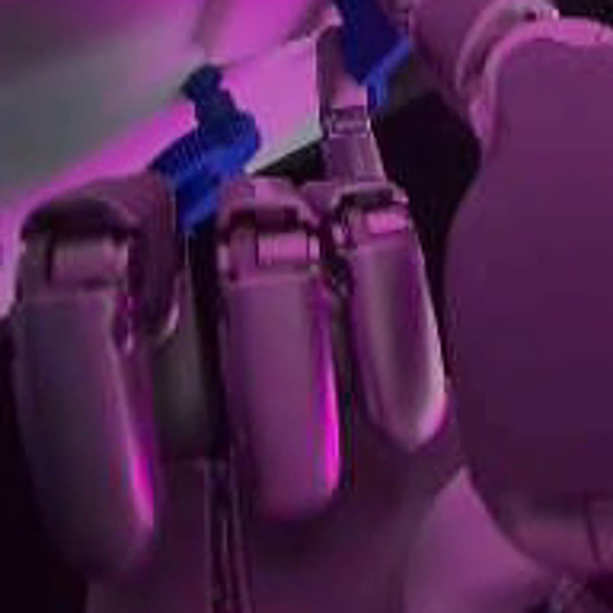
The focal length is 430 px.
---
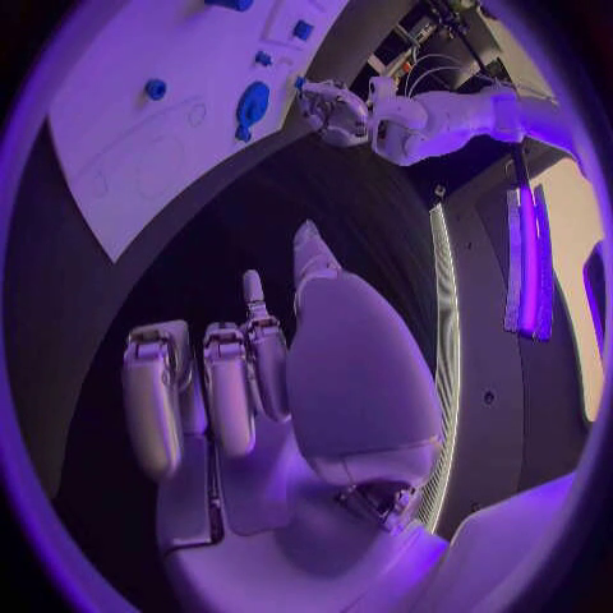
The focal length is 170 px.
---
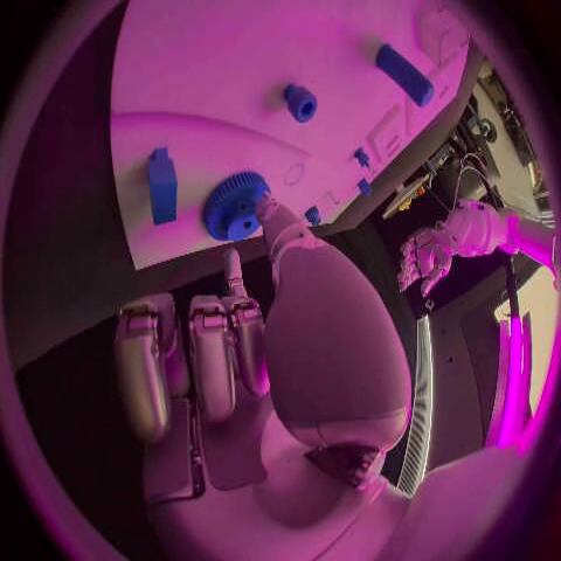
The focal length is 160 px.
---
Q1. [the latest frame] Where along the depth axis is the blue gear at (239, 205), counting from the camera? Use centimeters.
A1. 10.9 cm.

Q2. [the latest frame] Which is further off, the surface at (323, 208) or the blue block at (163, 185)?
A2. The surface at (323, 208).

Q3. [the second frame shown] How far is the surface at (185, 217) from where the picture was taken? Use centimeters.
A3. 25.0 cm.

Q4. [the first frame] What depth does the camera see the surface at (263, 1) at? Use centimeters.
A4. 10.9 cm.

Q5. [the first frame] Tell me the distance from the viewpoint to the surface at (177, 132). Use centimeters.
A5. 16.4 cm.

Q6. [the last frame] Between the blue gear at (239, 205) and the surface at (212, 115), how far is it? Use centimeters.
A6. 5.8 cm.

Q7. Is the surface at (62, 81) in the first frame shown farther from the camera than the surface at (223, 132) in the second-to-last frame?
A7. No.

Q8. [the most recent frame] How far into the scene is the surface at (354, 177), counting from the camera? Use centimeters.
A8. 21.8 cm.

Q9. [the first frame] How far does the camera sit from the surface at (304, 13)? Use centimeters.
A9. 12.7 cm.

